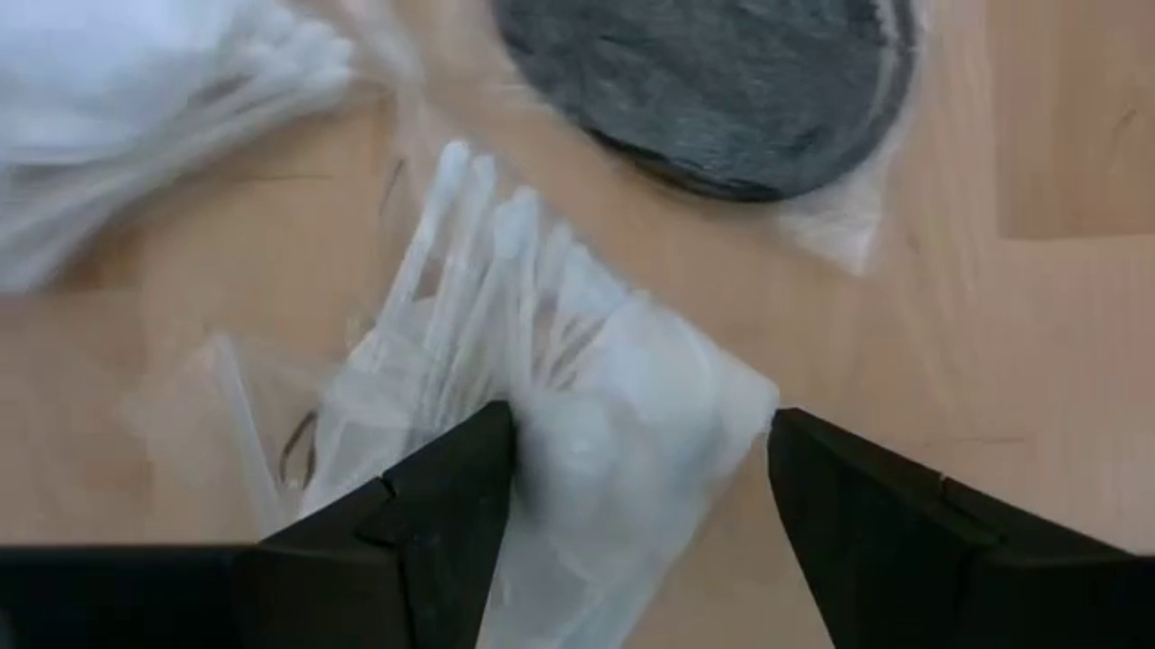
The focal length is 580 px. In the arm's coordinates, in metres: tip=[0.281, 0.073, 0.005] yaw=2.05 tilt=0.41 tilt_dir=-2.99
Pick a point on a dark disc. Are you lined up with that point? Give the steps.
Dark disc: pixel (724, 73)
Spot straight below the gripper: (636, 425)
Error right in the picture ≈ 0.020 m
Error up in the picture ≈ 0.072 m
Picture right, in the arm's axes = (cos(yaw), sin(yaw)) = (cos(2.05), sin(2.05)) = (-0.461, 0.887)
Picture up, in the arm's axes = (-sin(yaw), cos(yaw)) = (-0.887, -0.461)
Move = error right × picture right + error up × picture up = 0.020 × (-0.461, 0.887) + 0.072 × (-0.887, -0.461) = (-0.073, -0.015) m
Goal = tip + move = (0.281, 0.073) + (-0.073, -0.015) = (0.208, 0.058) m
Length of the move = √((-0.073)² + (-0.015)²) = 0.075 m
Lined up (within 0.02 m)? 0.075 ≥ 0.02, so no
